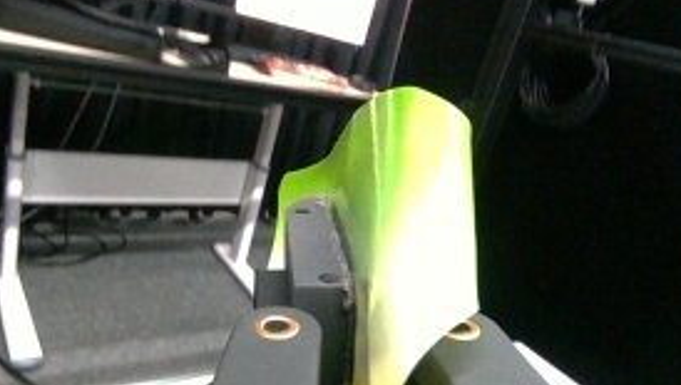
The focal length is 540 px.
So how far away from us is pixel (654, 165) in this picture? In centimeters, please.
around 126.1 centimeters
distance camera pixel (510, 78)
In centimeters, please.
around 144.6 centimeters
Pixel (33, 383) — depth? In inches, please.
around 45.2 inches
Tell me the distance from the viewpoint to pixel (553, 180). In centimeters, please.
around 144.1 centimeters
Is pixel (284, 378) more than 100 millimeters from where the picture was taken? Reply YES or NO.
NO
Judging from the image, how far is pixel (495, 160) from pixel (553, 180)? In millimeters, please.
around 177 millimeters
